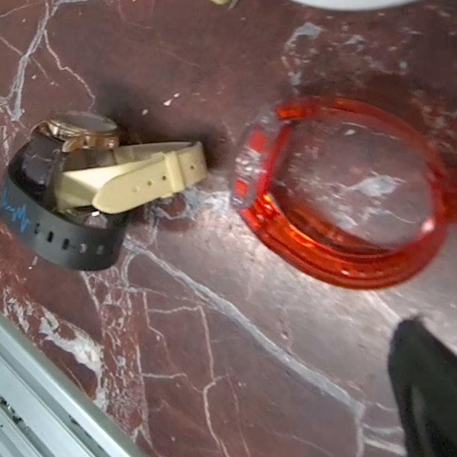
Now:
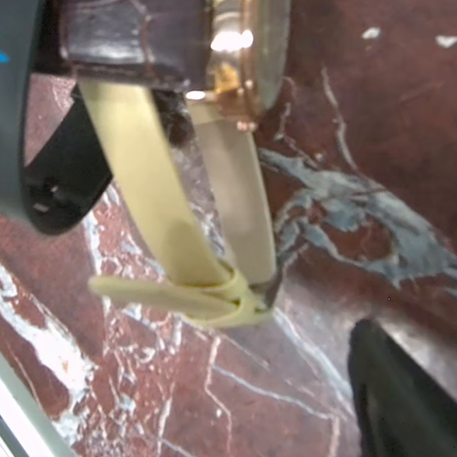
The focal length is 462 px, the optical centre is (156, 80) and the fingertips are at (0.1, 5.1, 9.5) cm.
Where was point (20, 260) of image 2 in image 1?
[55, 302]
